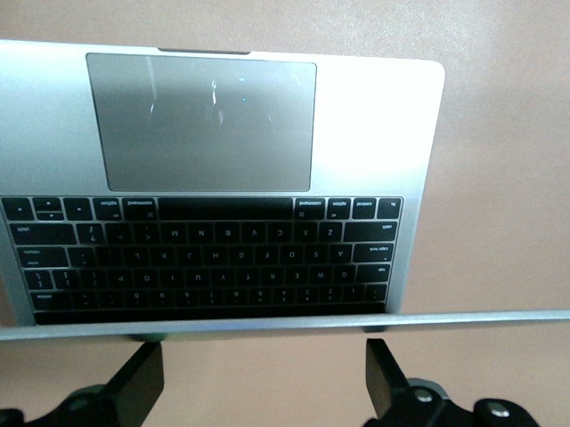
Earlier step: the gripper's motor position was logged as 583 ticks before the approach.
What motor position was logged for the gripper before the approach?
583 ticks
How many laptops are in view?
One
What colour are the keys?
Black
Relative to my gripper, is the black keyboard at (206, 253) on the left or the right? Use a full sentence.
From the hand's current position, the black keyboard at (206, 253) is to the left.
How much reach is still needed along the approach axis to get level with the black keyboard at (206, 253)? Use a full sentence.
For the fingertips to be even with the black keyboard at (206, 253), the arm must advance 3.5 inches.
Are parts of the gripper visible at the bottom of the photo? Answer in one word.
Yes
